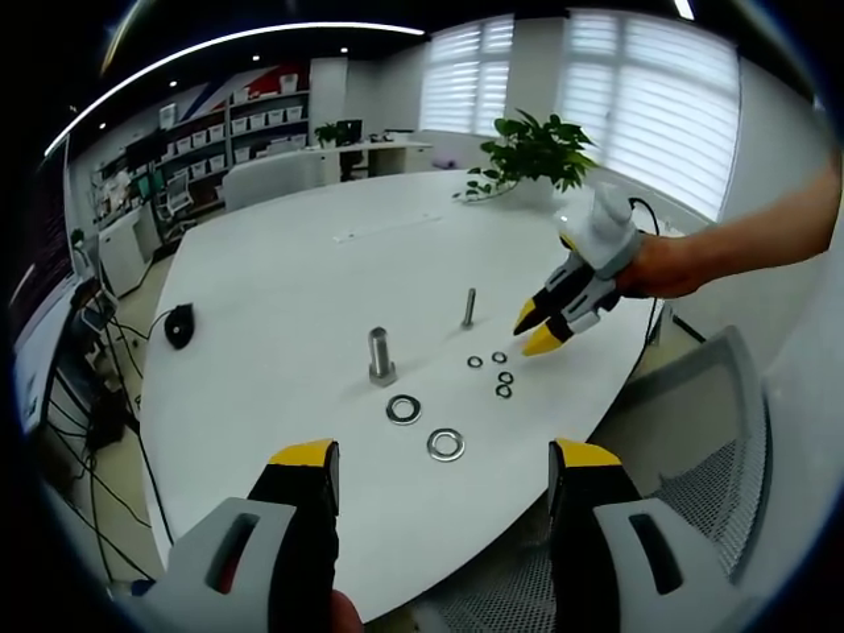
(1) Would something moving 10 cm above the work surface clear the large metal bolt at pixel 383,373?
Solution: yes
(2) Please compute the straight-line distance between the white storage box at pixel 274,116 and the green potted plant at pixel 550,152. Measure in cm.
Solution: 431.2 cm
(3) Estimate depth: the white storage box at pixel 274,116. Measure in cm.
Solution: 282.1 cm
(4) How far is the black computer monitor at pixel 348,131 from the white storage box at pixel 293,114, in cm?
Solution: 152.6 cm
